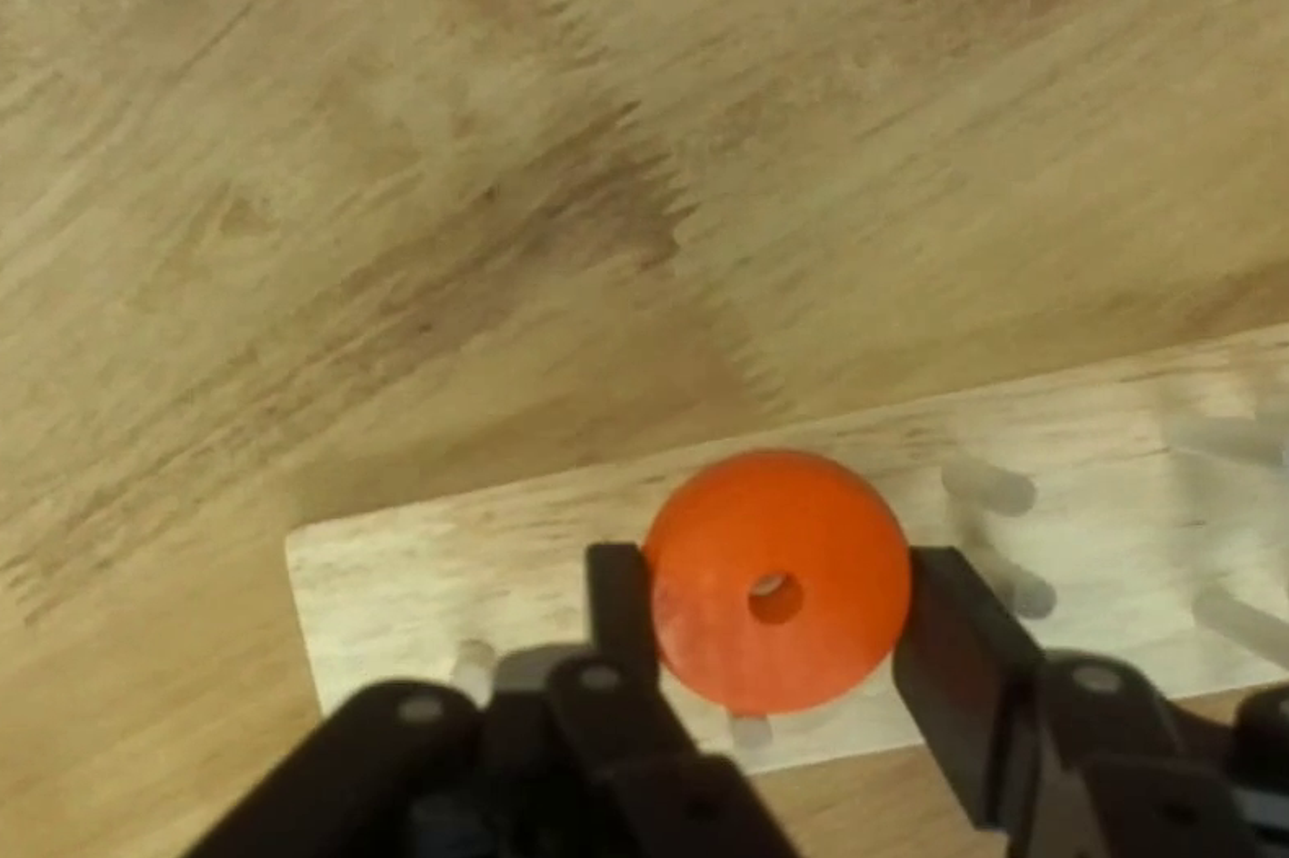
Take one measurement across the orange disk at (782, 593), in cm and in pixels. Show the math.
True size ≈ 3.6 cm
Edges: (760, 450), (801, 711)
Size in the image = √((801 − 760)² + (711 − 450)²) = 264 px
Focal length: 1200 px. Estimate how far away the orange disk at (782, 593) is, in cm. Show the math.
Depth = focal length × true size ÷ size in the image = 1200 × 3.6 ÷ 264 = 16.4 cm
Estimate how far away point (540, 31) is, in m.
0.194
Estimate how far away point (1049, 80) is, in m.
0.188
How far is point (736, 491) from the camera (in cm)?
15.8
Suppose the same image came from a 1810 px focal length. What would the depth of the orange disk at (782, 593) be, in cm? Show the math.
Depth = focal length × true size ÷ size in the image = 1810 × 3.6 ÷ 264 = 24.7 cm
